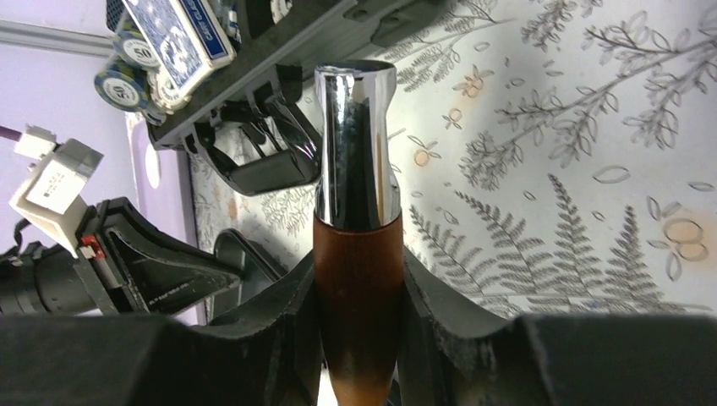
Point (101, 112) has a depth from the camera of 0.705 m.
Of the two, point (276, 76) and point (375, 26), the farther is point (276, 76).
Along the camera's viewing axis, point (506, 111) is 0.152 m out.
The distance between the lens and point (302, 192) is 0.266 m.
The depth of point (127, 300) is 0.293 m.
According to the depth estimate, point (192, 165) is 0.426 m from the camera.
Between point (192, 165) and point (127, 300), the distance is 0.182 m.
